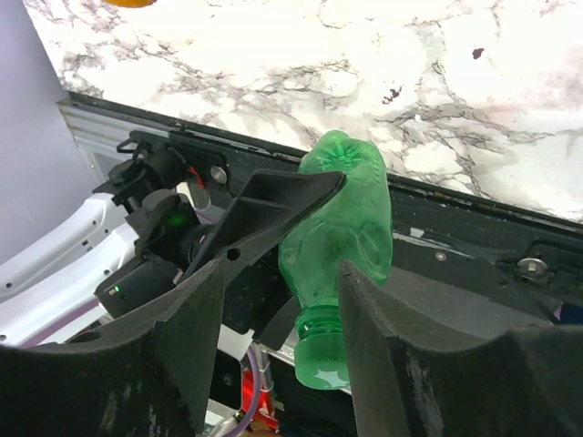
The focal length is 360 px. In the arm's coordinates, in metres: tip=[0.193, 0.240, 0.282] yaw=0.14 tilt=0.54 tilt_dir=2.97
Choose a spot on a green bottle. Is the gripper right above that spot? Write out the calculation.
Green bottle: pixel (351, 228)
Where the gripper would land: (366, 158)
Gap right in the picture ~ 0.013 m (measured in the arm's xy plane; from this camera angle, the point appears left of the landing spot)
Gap up in the picture ~ -0.011 m
Picture right, in the arm's axes = (cos(yaw), sin(yaw)) = (cos(0.14), sin(0.14)) = (0.990, 0.140)
Picture up, in the arm's axes = (-sin(yaw), cos(yaw)) = (-0.140, 0.990)
Move = gap right * picture right + gap up * picture up = 0.013 * (0.990, 0.140) + (-0.011) * (-0.140, 0.990) = (0.014, -0.009) m
Target = tip + move = (0.193, 0.240) + (0.014, -0.009) = (0.207, 0.231) m
Length of the move = sqrt(0.014**2 + (-0.009)**2) = 0.017 m
Lined up (within 0.02 m)? 0.017 < 0.02, so yes
